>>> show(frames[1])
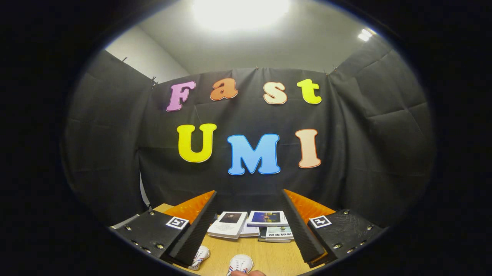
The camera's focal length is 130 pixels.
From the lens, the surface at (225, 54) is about 212 centimeters away.
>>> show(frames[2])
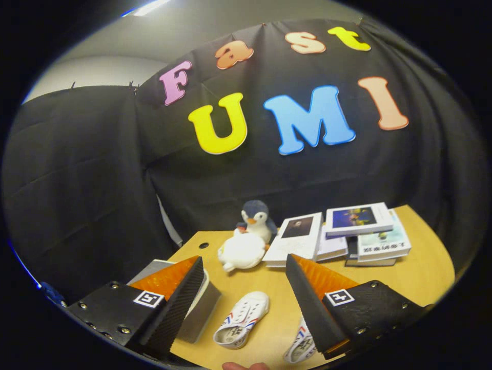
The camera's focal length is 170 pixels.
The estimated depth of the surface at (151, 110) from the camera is 102 centimeters.
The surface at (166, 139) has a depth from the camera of 100 centimeters.
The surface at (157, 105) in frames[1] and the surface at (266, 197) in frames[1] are 143 centimeters apart.
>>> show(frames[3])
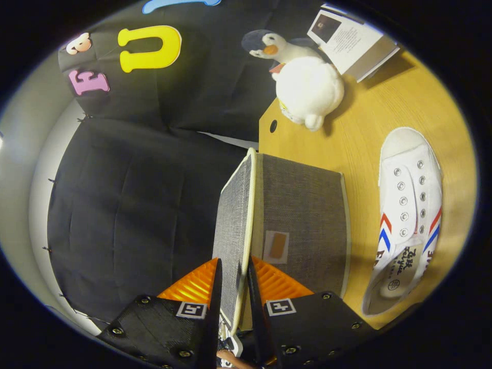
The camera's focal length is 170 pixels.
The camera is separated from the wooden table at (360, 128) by 23 centimeters.
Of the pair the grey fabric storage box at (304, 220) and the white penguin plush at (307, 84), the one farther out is the white penguin plush.
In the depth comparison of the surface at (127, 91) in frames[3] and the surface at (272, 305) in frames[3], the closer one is the surface at (272, 305) in frames[3].
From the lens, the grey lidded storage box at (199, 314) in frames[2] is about 29 centimeters away.
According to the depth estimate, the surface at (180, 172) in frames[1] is 87 centimeters from the camera.
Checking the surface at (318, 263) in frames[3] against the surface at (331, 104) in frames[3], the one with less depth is the surface at (318, 263) in frames[3].
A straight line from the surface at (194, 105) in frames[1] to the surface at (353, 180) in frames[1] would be 140 centimeters long.
